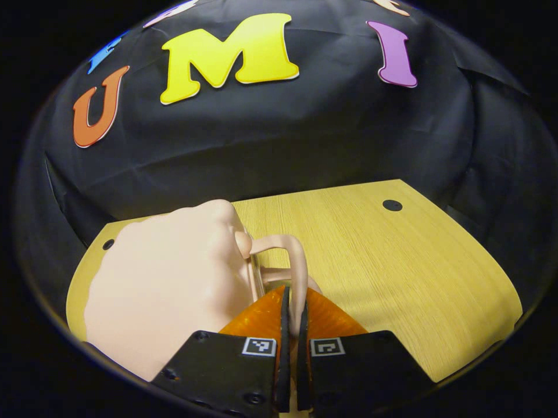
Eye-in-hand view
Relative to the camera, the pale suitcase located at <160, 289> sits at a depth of 11.8 cm.
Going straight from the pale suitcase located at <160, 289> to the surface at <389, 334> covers 16.3 cm.
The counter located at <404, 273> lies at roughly 24.7 cm from the camera.
